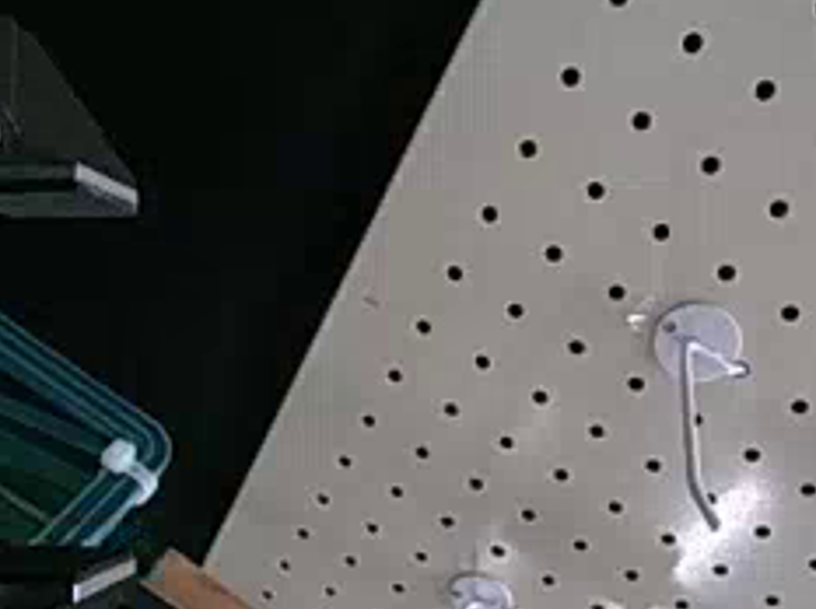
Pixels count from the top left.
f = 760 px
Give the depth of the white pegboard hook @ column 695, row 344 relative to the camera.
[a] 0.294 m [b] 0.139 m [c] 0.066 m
[a]
